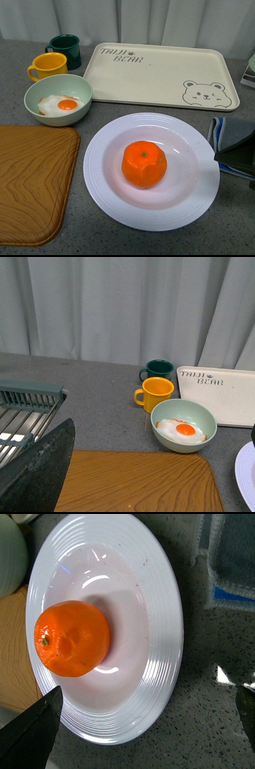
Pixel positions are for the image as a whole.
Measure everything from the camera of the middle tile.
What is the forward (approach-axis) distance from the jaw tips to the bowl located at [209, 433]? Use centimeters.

24.9 centimeters

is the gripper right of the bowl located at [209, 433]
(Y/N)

N

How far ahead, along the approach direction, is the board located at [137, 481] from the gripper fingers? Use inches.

6.0 inches

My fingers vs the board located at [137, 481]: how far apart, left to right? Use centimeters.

1.7 centimeters left

